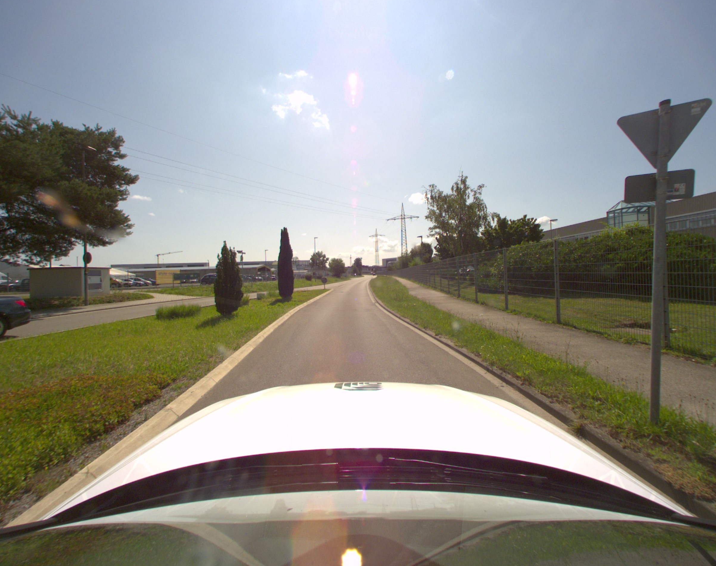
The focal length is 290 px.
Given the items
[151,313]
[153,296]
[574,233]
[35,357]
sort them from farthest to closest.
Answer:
[574,233], [153,296], [151,313], [35,357]

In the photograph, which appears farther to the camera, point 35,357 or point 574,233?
point 574,233

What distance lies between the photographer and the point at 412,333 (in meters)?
7.34

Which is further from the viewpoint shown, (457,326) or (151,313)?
(151,313)

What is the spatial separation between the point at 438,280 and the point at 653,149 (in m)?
18.7

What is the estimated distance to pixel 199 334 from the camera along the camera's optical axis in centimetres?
745

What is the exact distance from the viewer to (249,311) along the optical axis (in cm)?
1221

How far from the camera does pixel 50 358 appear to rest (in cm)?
521

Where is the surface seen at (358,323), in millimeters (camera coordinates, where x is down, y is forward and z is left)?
(1233, 9110, -20)

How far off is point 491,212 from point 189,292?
24.3 metres

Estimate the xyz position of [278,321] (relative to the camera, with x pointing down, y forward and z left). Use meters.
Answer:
(1.21, 9.31, 2.54)

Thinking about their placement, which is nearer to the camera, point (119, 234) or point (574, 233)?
point (119, 234)

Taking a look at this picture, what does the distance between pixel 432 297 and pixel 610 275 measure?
25.1 ft

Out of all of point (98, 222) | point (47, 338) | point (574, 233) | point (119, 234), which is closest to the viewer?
point (47, 338)

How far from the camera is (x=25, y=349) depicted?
19.7 ft

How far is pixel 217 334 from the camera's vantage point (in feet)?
24.5

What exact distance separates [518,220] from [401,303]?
34.8 m

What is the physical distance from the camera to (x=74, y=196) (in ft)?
43.2

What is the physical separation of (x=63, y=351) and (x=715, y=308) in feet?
49.6

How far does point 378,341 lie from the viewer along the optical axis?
22.1ft

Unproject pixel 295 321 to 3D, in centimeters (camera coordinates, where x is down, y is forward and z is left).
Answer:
(126, 967, 205)

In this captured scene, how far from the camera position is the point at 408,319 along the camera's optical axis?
914cm

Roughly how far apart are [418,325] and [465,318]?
140cm
